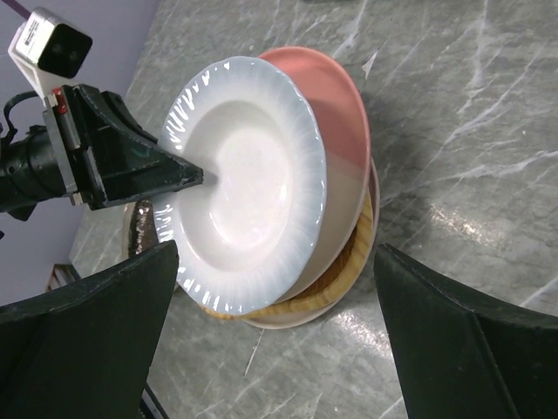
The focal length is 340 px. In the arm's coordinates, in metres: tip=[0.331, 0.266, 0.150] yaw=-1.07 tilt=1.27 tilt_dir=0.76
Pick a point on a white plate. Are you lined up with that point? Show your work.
White plate: at (245, 229)
Spot straight below the gripper: (400, 275)
Offset right in the image ~ -0.092 m
Offset up in the image ~ 0.036 m
Image right, in the arm's axes = (cos(yaw), sin(yaw)) = (cos(-1.07), sin(-1.07)) = (0.480, -0.877)
Image up, in the arm's axes = (-sin(yaw), cos(yaw)) = (0.877, 0.480)
Move = offset right * image right + offset up * image up = -0.092 * (0.480, -0.877) + 0.036 * (0.877, 0.480) = (-0.013, 0.098) m
Goal = tip + move = (0.331, 0.266) + (-0.013, 0.098) = (0.318, 0.364) m
Distance to move = sqrt((-0.013)**2 + 0.098**2) = 0.099 m
Lined up (within 0.02 m)? 0.099 >= 0.02, so no
